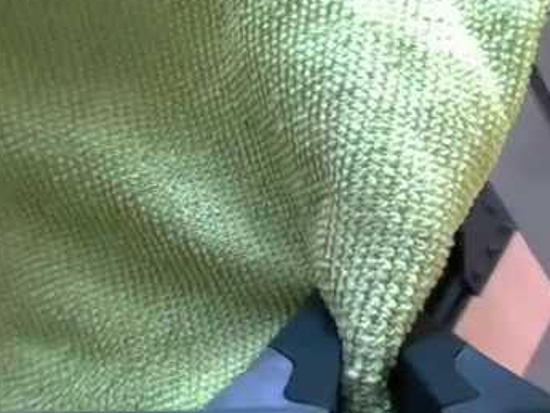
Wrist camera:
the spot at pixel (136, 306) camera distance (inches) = 6
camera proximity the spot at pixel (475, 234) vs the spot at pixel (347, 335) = spot at pixel (347, 335)
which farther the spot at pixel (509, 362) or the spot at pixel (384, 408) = spot at pixel (509, 362)
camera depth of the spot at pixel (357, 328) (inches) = 3
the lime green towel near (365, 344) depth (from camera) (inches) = 3
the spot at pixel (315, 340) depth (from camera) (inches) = 3
